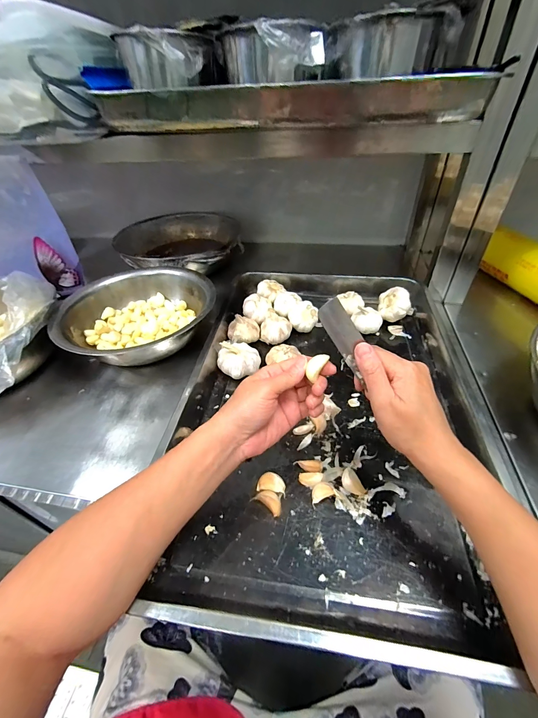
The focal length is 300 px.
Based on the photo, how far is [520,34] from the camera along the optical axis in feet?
1.306

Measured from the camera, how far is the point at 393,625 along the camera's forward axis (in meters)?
0.273

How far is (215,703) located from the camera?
45.8 cm

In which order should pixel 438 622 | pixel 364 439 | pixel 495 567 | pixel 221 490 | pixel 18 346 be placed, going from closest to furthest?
pixel 495 567 < pixel 438 622 < pixel 221 490 < pixel 364 439 < pixel 18 346

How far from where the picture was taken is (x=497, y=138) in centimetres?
47.0

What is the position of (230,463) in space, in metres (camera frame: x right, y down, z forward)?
(-0.038, 0.104, 0.299)

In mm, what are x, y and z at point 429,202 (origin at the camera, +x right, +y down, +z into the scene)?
(417, -404, 791)

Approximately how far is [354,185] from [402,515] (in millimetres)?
1195

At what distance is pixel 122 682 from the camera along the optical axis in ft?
1.515

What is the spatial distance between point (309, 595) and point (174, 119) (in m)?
0.639

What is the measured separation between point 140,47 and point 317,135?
0.290 metres

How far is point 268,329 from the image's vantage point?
1.808ft

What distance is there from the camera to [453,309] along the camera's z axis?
25.74 inches

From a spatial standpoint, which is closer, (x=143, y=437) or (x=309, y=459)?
(x=309, y=459)

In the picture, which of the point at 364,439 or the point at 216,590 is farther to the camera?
the point at 364,439

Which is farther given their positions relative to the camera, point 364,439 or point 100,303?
point 100,303

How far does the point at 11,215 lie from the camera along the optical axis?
647mm

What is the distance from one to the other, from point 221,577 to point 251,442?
0.143 m

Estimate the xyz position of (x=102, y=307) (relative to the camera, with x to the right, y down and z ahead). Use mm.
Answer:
(-342, -104, 624)

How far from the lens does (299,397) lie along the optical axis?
0.346 metres

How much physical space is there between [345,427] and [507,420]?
28.6 centimetres

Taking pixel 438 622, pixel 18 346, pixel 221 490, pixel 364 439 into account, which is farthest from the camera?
pixel 18 346

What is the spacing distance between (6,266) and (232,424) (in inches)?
27.46
